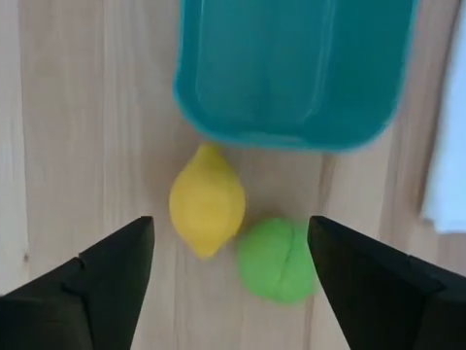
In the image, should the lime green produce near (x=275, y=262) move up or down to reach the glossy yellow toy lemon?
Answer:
up
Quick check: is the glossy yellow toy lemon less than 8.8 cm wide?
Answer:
yes
